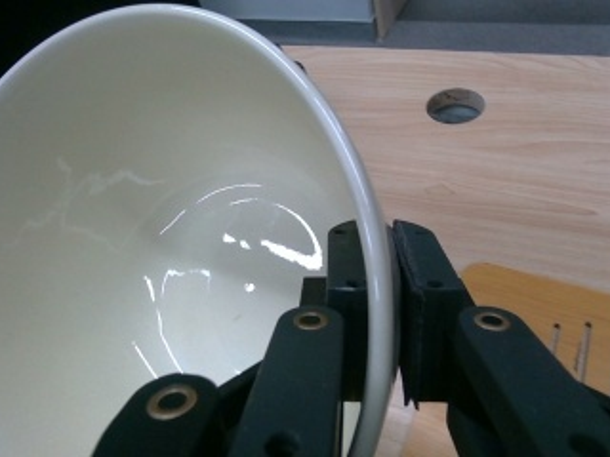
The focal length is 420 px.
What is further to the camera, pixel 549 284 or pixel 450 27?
pixel 450 27

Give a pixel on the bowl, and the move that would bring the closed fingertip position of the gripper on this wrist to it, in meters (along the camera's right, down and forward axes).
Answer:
(130, 237), offset (-0.091, -0.003, 0.069)

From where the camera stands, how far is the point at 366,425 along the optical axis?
0.072m

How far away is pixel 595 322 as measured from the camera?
21.3 cm

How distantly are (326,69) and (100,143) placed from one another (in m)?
0.316

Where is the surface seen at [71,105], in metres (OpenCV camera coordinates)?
(-0.078, -0.041, 0.146)

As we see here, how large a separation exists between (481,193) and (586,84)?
149mm

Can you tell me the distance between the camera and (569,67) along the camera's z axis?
1.124ft

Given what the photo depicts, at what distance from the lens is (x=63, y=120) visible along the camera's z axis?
0.151 m

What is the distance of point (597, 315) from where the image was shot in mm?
214

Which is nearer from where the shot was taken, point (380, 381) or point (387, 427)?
point (380, 381)

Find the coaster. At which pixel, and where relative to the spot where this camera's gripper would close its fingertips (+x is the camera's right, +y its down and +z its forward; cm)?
(597,334), offset (13.9, 5.1, 9.8)

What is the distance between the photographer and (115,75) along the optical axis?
13.7cm

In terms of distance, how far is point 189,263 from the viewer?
178 mm

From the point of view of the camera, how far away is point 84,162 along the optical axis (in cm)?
16.8

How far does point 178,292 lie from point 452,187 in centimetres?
20.9

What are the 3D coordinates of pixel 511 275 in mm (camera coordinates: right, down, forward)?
(126, 29, 241)

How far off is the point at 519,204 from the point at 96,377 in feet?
0.862

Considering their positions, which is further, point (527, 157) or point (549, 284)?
point (527, 157)
